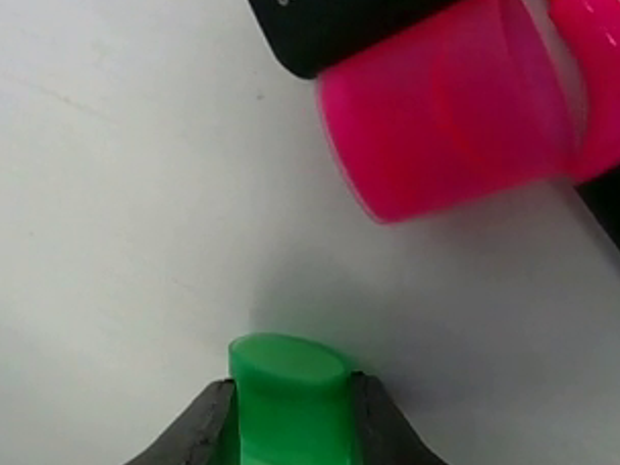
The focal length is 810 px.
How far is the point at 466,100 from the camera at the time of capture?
110 millimetres

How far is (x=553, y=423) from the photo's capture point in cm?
13.0

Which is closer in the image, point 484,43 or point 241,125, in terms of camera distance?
point 484,43

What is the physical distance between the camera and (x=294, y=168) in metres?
0.142

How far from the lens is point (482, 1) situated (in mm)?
107

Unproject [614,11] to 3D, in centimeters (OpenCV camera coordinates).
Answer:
(3.7, -2.7, 9.9)

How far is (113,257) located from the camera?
171 mm

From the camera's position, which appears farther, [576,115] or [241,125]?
[241,125]

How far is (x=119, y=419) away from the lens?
185 mm

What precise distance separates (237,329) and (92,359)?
0.146ft

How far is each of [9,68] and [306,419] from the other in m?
0.095

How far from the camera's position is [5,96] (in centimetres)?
17.3

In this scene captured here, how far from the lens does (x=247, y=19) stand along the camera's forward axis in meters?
0.138

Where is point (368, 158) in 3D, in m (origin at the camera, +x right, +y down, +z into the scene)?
(0.009, -0.011, 0.119)

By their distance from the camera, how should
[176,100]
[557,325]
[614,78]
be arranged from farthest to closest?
[176,100], [557,325], [614,78]

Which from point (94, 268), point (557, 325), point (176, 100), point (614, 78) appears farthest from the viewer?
point (94, 268)

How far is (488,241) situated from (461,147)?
0.021 meters

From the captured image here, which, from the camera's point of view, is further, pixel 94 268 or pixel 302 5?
pixel 94 268

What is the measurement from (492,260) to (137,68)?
0.074 metres

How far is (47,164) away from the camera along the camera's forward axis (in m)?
0.172

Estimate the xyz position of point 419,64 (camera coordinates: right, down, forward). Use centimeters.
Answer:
(1.5, -2.3, 11.3)

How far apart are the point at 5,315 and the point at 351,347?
0.312ft
